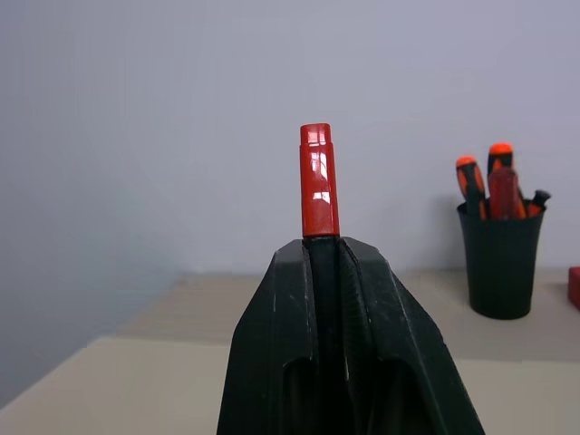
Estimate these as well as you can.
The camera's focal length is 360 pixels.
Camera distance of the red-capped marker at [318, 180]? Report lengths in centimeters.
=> About 10.5 cm from the camera.
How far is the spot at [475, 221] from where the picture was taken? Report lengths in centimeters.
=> Around 37.5 cm.
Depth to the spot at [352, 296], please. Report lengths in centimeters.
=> About 7.0 cm.
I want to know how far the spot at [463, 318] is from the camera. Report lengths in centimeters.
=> 39.7 cm.
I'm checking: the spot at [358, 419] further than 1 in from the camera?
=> Yes.
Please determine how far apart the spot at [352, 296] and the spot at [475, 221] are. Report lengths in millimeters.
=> Roughly 356 mm.
